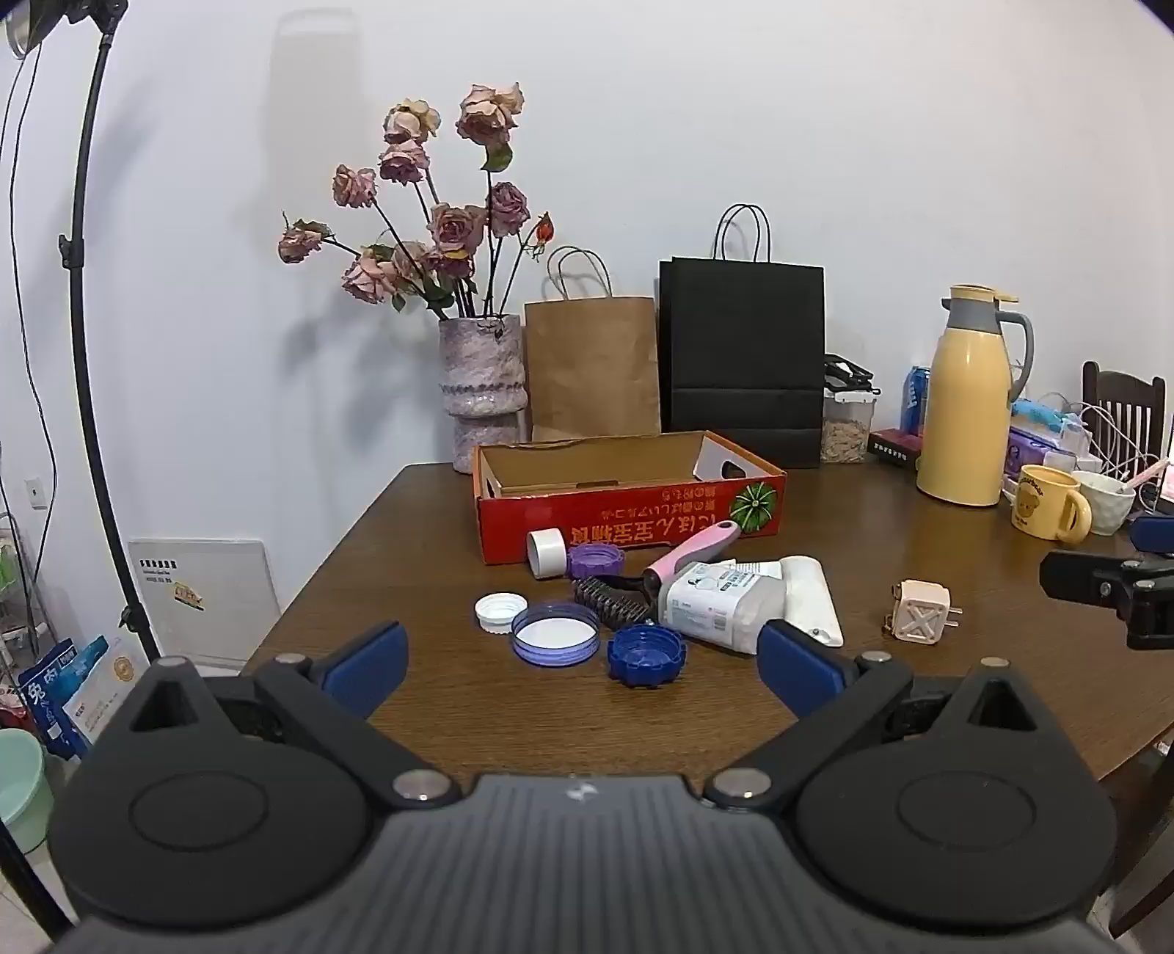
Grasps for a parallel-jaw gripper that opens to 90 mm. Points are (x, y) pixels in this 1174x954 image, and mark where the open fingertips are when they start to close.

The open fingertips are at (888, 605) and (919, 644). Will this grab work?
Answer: Yes

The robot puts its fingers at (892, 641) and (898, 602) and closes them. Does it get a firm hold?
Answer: Yes

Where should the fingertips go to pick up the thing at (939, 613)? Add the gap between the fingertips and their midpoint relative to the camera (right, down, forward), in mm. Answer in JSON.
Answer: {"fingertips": [[873, 617], [952, 627]], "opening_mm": 71, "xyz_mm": [269, 109, 380]}

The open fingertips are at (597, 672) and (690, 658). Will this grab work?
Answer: Yes

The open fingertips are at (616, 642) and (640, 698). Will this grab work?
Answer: Yes

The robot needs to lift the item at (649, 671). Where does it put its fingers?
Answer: [[593, 663], [699, 666]]

